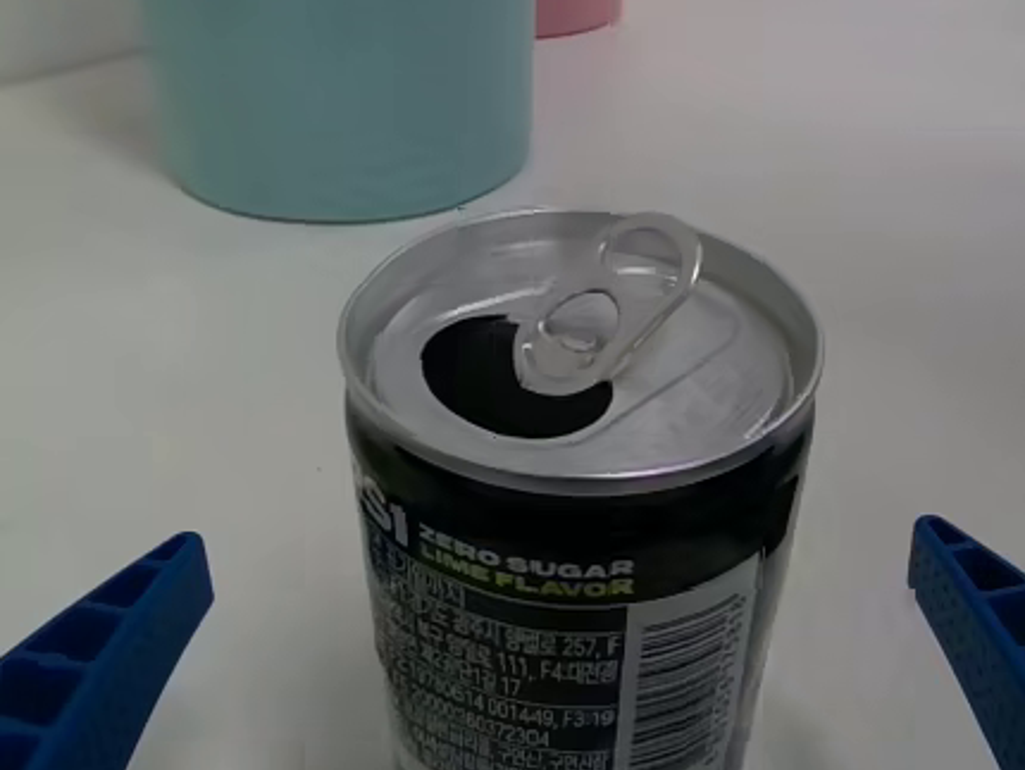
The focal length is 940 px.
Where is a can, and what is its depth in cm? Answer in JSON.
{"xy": [580, 604], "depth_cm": 9.1}
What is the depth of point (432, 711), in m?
0.11
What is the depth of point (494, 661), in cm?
9.7
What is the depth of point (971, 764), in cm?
16.5
